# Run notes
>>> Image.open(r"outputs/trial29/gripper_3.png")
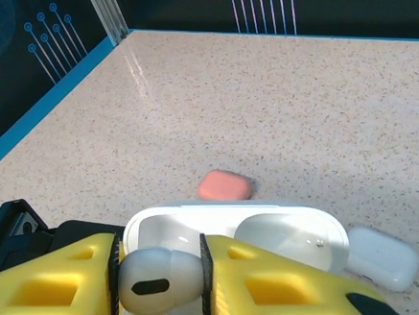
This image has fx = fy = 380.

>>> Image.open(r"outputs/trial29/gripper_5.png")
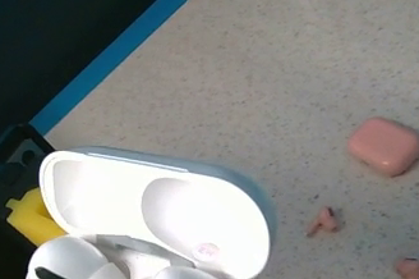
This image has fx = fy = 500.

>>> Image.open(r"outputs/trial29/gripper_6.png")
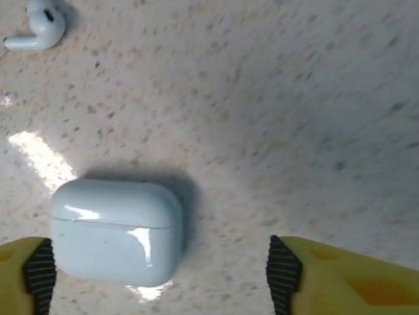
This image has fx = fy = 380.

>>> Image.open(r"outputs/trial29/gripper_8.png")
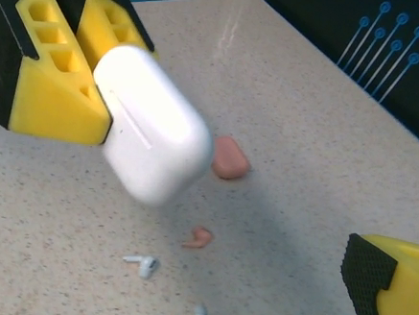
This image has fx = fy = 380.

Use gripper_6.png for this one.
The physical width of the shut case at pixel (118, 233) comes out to 0.06 m.
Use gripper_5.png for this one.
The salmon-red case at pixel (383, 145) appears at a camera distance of 0.43 m.
